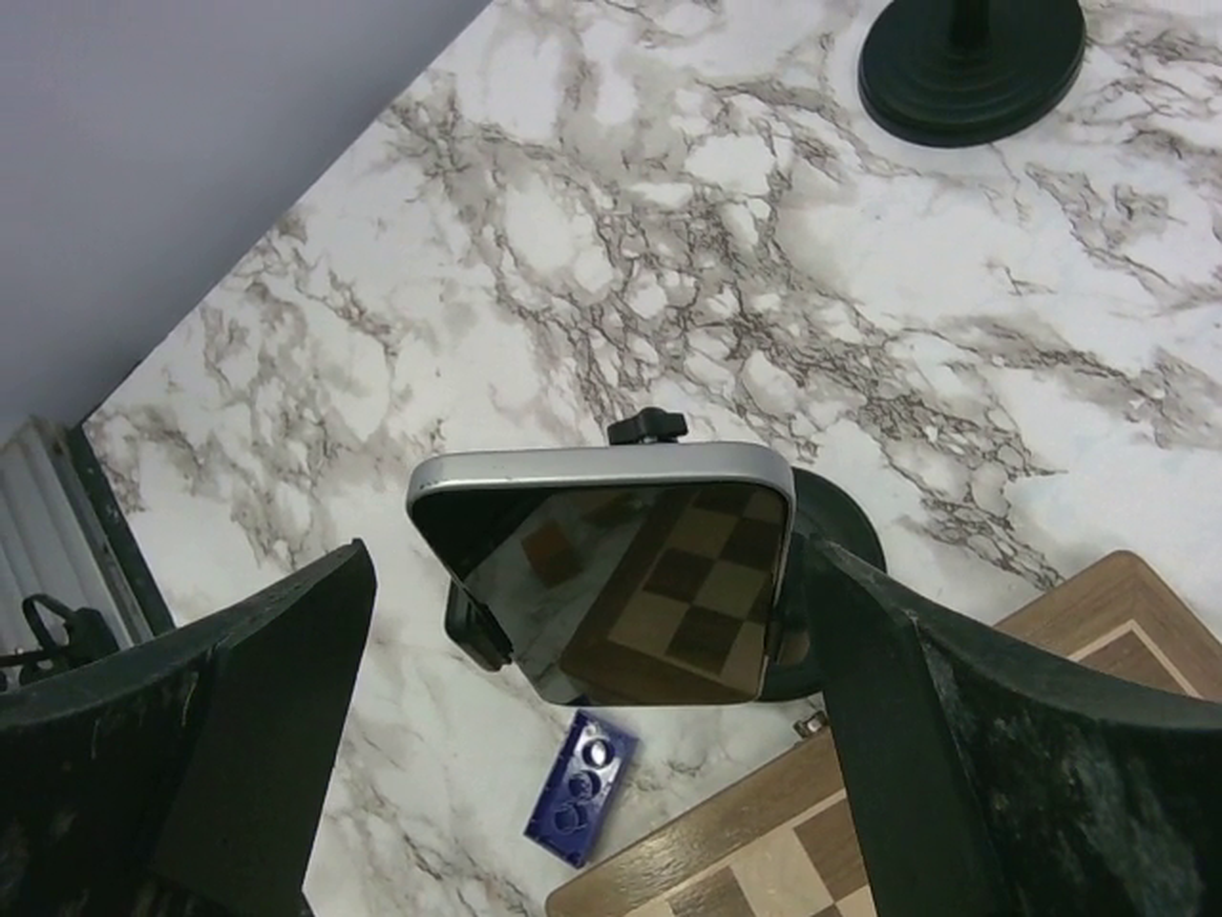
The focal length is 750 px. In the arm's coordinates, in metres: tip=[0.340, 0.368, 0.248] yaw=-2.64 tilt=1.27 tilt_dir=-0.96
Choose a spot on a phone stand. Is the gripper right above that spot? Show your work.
Phone stand: at (957, 71)
Where the gripper would land: (585, 561)
Error right in the picture ~ 0.133 m
Error up in the picture ~ 0.300 m
Picture right, in the arm's axes = (cos(yaw), sin(yaw)) = (cos(-2.64), sin(-2.64)) = (-0.877, -0.481)
Picture up, in the arm's axes = (-sin(yaw), cos(yaw)) = (0.481, -0.877)
Move = error right * picture right + error up * picture up = 0.133 * (-0.877, -0.481) + 0.300 * (0.481, -0.877) = (0.028, -0.327) m
Target = tip + move = (0.340, 0.368) + (0.028, -0.327) = (0.368, 0.041) m
Length of the move = sqrt(0.028**2 + (-0.327)**2) = 0.328 m
Lined up (within 0.02 m)? 0.328 >= 0.02, so no
